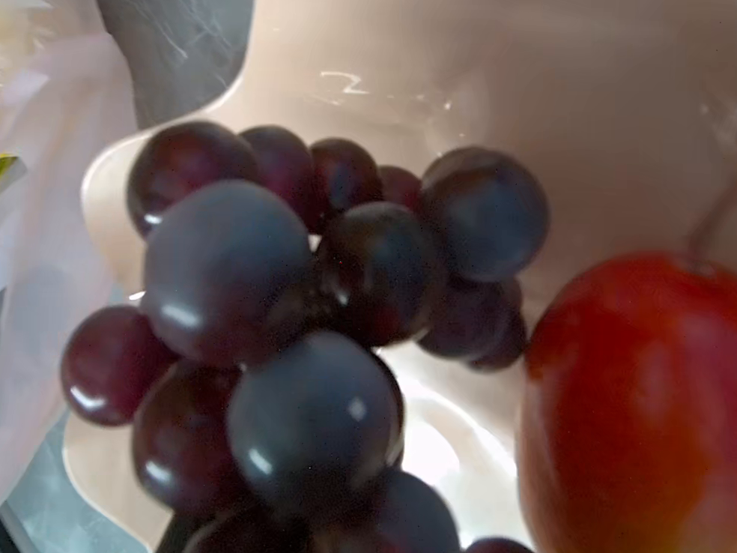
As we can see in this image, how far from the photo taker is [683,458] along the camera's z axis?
8.8cm

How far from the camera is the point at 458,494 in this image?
171 millimetres

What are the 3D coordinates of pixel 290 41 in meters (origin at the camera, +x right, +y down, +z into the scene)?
(-0.019, -0.052, 0.114)

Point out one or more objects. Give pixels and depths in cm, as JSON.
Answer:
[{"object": "red-orange mango", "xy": [675, 417], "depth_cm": 8.8}]

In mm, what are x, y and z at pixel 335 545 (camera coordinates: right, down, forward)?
(-5, 29, 63)

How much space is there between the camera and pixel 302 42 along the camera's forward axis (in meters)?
0.11

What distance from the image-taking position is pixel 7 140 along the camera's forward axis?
153mm

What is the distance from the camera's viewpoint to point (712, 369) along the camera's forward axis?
0.290 feet

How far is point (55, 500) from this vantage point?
1.088 feet

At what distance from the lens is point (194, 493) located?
67 millimetres

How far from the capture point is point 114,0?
22.3 centimetres
